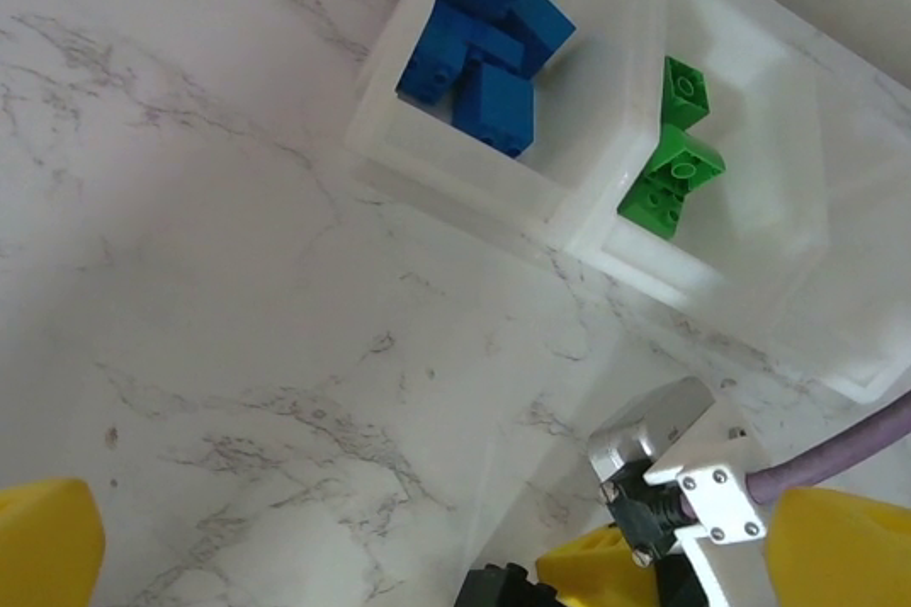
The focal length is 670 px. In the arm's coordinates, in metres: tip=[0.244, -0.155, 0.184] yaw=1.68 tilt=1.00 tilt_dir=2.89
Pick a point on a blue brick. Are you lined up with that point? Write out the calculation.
Blue brick: at (493, 101)
Spot straight below the gripper: (197, 551)
Gap right in the image ≈ 0.107 m
Gap up in the image ≈ 0.216 m
Image right, in the arm's axes = (cos(yaw), sin(yaw)) = (cos(1.68), sin(1.68)) = (-0.109, 0.994)
Image up, in the arm's axes = (-sin(yaw), cos(yaw)) = (-0.994, -0.109)
Move = gap right * image right + gap up * image up = 0.107 * (-0.109, 0.994) + 0.216 * (-0.994, -0.109) = (-0.226, 0.083) m
Target = tip + move = (0.244, -0.155) + (-0.226, 0.083) = (0.018, -0.072) m
Length of the move = sqrt((-0.226)^2 + 0.083^2) = 0.241 m
Lined up (within 0.02 m)? 0.241 >= 0.02, so no
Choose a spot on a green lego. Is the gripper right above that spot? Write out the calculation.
Green lego: at (684, 82)
Spot straight below the gripper: (197, 551)
Gap right in the image ≈ 0.241 m
Gap up in the image ≈ 0.276 m
Image right, in the arm's axes = (cos(yaw), sin(yaw)) = (cos(1.68), sin(1.68)) = (-0.109, 0.994)
Image up, in the arm's axes = (-sin(yaw), cos(yaw)) = (-0.994, -0.109)
Move = gap right * image right + gap up * image up = 0.241 * (-0.109, 0.994) + 0.276 * (-0.994, -0.109) = (-0.301, 0.209) m
Target = tip + move = (0.244, -0.155) + (-0.301, 0.209) = (-0.057, 0.054) m
Length of the move = sqrt((-0.301)^2 + 0.209^2) = 0.366 m
Lined up (within 0.02 m)? 0.366 >= 0.02, so no
